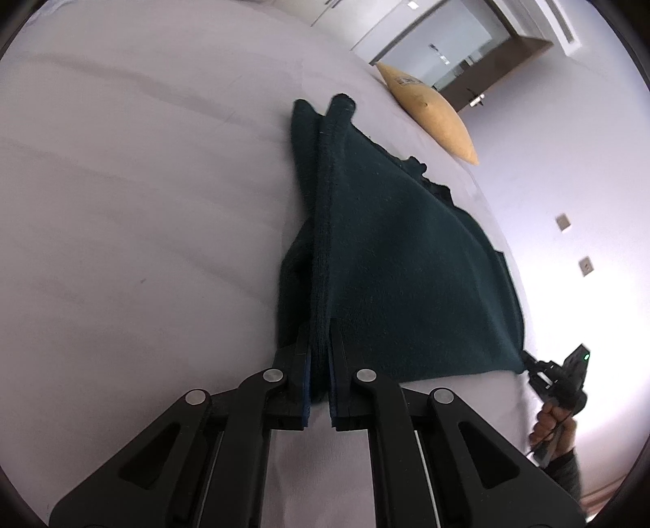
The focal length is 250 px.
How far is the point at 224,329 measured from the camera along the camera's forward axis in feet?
0.34

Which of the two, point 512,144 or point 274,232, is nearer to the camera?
point 274,232

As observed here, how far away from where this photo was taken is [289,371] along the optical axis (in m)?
0.08

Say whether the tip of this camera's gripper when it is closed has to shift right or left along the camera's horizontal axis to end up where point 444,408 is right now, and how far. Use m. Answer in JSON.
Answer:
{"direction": "right", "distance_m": 0.037}

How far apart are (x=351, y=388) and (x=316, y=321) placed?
0.128 feet

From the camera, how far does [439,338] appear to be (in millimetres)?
163

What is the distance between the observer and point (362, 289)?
13.9cm

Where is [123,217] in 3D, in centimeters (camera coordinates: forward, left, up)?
(9.0, 8.8, 2.5)

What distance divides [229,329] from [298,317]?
33 mm

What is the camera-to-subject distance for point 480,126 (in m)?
1.73

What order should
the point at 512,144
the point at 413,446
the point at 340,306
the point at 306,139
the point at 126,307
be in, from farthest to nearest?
the point at 512,144 → the point at 306,139 → the point at 340,306 → the point at 126,307 → the point at 413,446

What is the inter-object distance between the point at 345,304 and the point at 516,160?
225.7 centimetres

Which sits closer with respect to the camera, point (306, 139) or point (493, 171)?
point (306, 139)

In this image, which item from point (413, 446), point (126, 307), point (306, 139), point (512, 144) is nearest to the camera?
point (413, 446)

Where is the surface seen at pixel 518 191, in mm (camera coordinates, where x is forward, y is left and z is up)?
(1426, -1541, 619)

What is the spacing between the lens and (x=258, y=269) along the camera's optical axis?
12.4 cm

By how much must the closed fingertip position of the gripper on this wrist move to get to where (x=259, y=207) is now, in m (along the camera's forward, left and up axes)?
(0.011, 0.032, 0.072)

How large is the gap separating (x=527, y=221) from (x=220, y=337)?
203.7cm

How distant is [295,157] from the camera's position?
0.17 metres

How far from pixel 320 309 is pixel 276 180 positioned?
95 mm

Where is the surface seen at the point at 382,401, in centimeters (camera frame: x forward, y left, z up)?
(6.4, -1.9, -3.6)

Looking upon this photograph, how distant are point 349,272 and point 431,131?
74.5cm

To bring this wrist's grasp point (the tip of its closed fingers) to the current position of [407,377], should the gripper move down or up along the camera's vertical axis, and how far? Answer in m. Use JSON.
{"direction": "down", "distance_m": 0.028}

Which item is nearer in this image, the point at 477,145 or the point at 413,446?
the point at 413,446

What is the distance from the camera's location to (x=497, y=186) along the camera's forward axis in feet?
5.18

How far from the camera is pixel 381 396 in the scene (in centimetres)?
6.6

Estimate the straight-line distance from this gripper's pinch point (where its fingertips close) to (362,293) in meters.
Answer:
0.04
